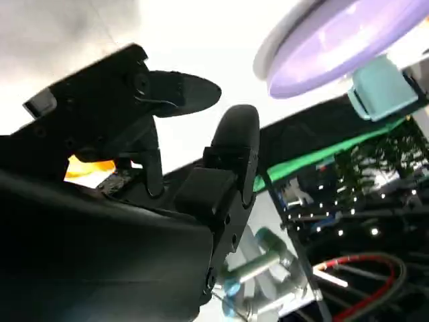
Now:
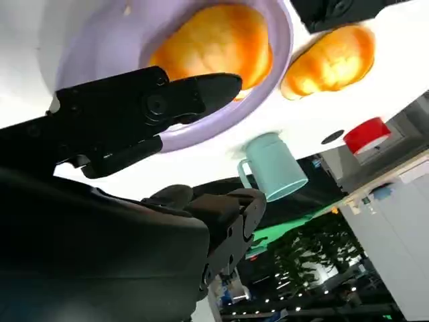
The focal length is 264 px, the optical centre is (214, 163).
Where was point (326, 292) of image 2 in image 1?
[383, 196]
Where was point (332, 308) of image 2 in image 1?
[389, 210]
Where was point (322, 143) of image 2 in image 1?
[423, 53]
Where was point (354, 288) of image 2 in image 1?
[414, 191]
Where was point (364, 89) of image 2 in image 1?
out of view
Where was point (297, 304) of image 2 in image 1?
[352, 207]
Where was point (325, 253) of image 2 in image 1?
[387, 160]
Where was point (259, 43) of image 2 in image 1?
out of view
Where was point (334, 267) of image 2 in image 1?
[395, 173]
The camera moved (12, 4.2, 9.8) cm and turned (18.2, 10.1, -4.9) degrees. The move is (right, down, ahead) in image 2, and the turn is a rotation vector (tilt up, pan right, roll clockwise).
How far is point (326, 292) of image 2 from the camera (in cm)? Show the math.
In image 1: (383, 196)
Lens distortion: small
Corrected for the turn = (383, 196) rotated by (-18.2, -10.1, 4.9) degrees = (329, 293)
Parallax in x = 329 - 326 = 3 px, too small to triangulate
Depth by eye ~ 441.6 cm
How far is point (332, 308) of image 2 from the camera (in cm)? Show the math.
In image 1: (389, 210)
Lens distortion: small
Corrected for the turn = (389, 210) rotated by (-18.2, -10.1, 4.9) degrees = (336, 309)
Parallax in x = 336 - 332 = 4 px, too small to triangulate
Depth by eye ~ 434.7 cm
